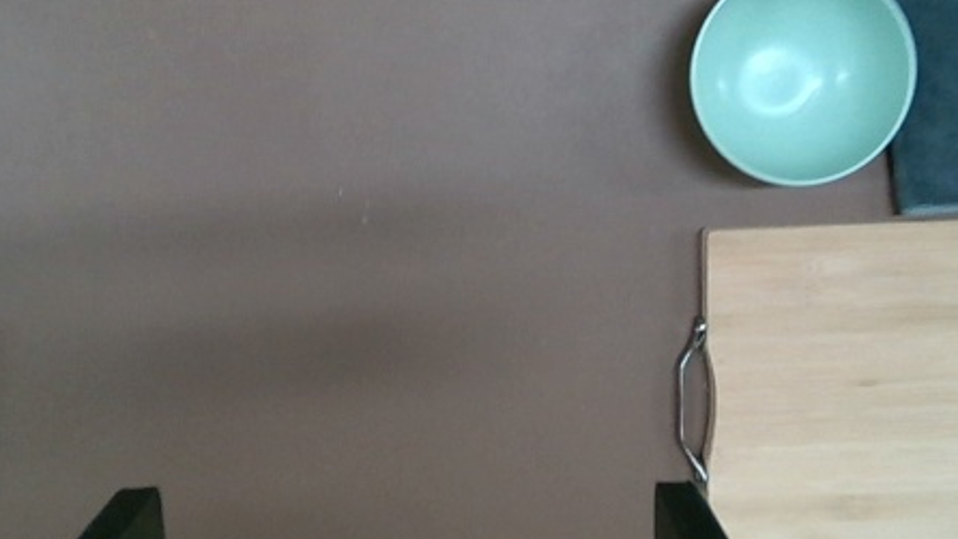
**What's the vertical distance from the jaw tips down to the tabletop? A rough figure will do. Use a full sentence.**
The tool tip's height over the tabletop is 394 mm.

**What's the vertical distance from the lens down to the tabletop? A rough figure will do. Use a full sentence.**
The lens's height over the tabletop is 551 mm.

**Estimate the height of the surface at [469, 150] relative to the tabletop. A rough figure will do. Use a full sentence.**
The surface at [469, 150] is 0 mm above the tabletop.

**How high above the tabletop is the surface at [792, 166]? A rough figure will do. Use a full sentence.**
Relative to the tabletop, the height of the surface at [792, 166] is 31 mm.

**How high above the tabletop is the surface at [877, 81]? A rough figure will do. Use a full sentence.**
Relative to the tabletop, the height of the surface at [877, 81] is 33 mm.

